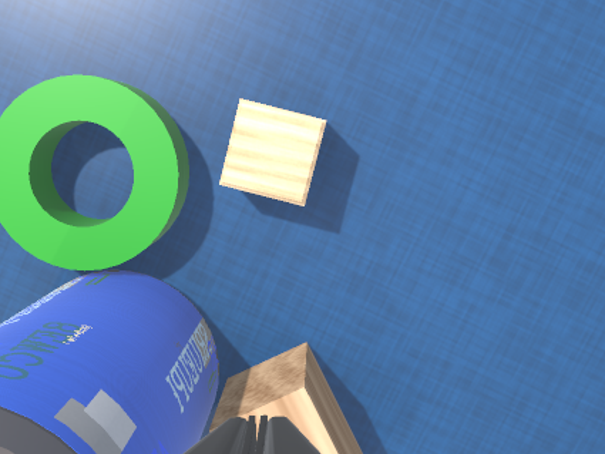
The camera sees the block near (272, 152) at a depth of 21 cm.
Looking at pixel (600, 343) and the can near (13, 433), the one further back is pixel (600, 343).
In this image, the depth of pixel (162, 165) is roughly 22 cm.
